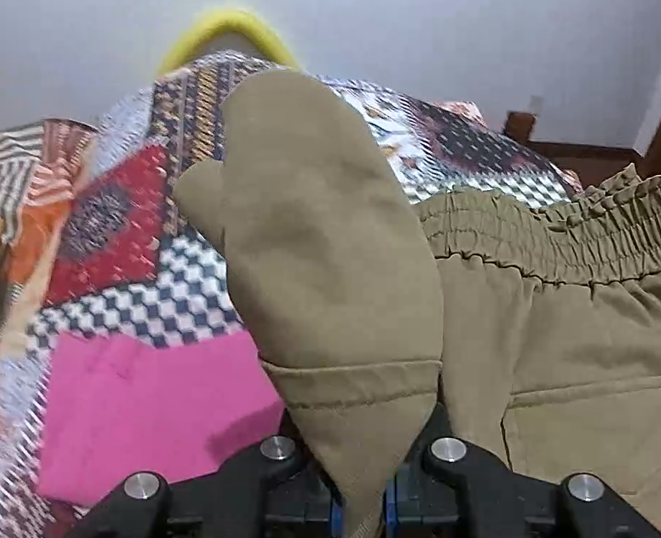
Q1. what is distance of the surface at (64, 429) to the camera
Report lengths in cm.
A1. Approx. 27.7 cm

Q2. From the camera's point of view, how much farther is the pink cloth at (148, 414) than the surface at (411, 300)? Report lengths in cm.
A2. Approx. 21.9 cm

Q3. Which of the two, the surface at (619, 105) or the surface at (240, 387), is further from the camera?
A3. The surface at (619, 105)

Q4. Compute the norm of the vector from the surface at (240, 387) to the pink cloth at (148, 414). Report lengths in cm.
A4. Approx. 7.8 cm

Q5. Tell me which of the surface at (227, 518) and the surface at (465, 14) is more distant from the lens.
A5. The surface at (465, 14)

